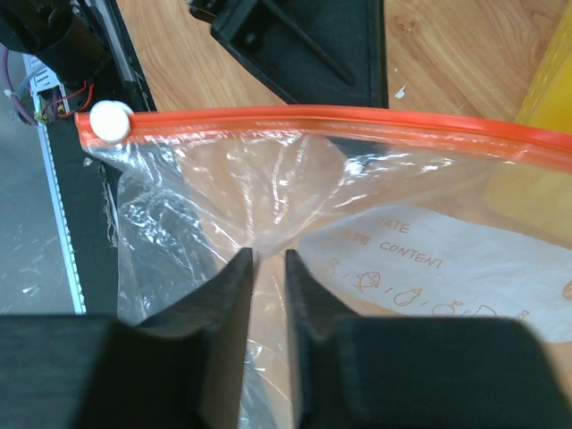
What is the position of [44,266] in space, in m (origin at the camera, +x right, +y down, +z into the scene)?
(-0.241, 0.055, 0.346)

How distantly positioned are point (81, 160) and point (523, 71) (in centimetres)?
45.0

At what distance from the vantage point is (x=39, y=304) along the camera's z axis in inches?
13.15

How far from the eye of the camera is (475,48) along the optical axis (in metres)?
0.33

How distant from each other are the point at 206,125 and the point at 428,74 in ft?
0.92

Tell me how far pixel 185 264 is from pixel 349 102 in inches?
8.74

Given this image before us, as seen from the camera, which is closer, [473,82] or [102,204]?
[473,82]

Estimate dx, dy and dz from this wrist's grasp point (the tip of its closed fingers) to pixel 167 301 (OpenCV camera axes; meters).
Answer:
(-0.095, 0.059, 0.155)

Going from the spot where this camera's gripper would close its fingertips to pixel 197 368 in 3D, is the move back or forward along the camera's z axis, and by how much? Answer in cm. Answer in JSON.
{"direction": "back", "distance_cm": 9.7}

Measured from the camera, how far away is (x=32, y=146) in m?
0.40

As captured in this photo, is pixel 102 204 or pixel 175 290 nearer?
pixel 175 290

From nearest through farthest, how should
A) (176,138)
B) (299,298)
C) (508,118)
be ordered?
(299,298), (176,138), (508,118)

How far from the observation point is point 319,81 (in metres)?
0.14

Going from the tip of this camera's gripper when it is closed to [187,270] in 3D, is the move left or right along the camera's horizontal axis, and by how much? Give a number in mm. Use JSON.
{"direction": "left", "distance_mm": 79}

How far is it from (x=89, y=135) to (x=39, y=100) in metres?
0.38

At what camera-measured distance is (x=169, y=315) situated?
78mm

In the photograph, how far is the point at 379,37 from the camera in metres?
0.13

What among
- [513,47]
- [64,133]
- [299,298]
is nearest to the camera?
[299,298]

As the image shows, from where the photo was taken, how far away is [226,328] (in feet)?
0.25

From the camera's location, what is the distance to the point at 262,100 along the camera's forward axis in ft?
1.18

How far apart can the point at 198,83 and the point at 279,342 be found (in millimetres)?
285

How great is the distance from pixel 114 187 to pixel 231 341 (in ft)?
1.07

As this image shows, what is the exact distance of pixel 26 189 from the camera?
1.260 ft

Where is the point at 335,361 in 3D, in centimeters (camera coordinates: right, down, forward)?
(0.5, 1.5, 3.4)

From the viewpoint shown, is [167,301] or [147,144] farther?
[167,301]

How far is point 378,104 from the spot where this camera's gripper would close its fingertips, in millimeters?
78

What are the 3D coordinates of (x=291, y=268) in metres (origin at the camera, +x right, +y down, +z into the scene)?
(0.003, 0.019, 0.117)
